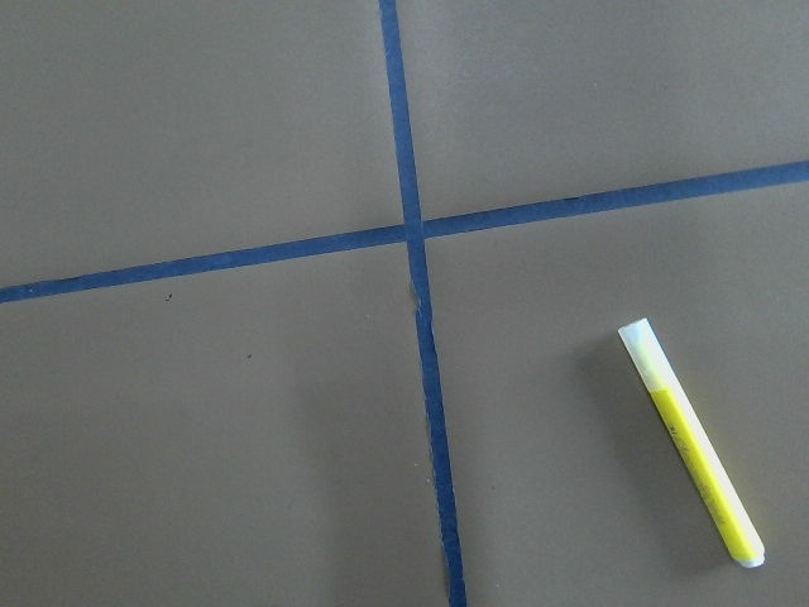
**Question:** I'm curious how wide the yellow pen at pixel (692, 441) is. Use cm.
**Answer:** 1.6 cm

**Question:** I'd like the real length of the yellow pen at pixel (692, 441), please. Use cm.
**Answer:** 13.4 cm

